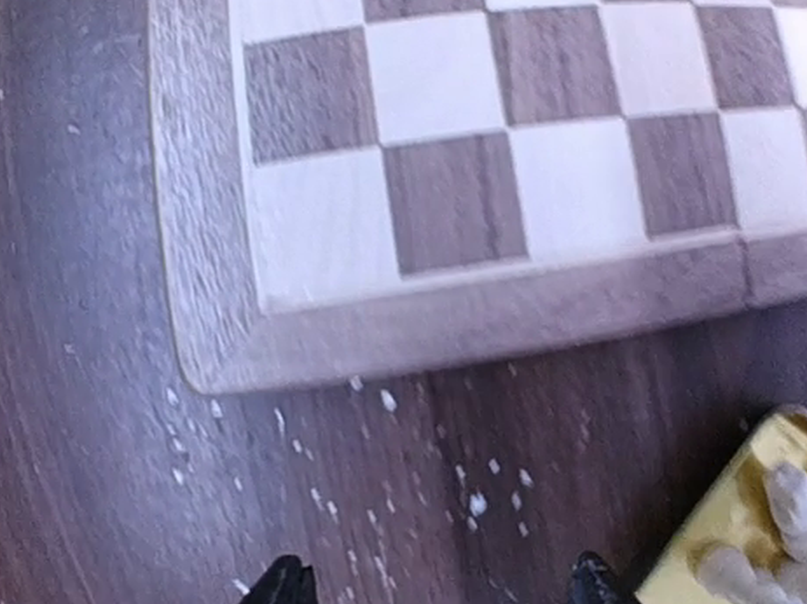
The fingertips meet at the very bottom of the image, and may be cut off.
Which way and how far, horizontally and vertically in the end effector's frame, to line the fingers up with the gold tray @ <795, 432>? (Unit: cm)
Right by 11.6 centimetres; down by 2.6 centimetres.

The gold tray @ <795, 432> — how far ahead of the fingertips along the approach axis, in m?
0.064 metres.

